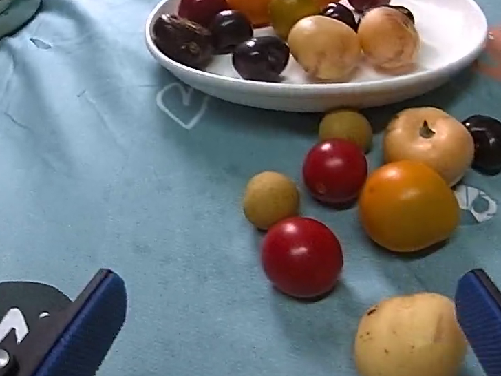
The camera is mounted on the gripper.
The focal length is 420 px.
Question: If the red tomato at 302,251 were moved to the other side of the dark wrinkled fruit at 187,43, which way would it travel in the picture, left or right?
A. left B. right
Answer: A. left

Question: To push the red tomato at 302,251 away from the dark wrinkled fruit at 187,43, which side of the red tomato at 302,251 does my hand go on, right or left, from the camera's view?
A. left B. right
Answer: A. left

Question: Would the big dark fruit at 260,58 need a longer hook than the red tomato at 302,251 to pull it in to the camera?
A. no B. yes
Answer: B. yes

